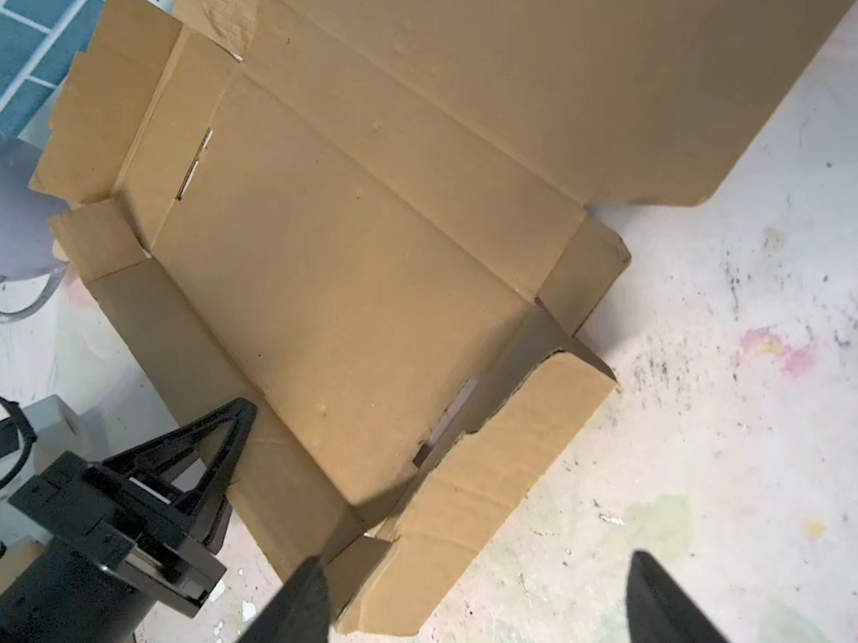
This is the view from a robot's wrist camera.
Seen from the wrist camera, if a straight sideways move brings the gripper against the white mug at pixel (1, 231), which side of the white mug, right or left, stays untouched? left
If a marble started at the white mug and rolled straight toward the left edge of the photo, would it cross the photo's centre line? no
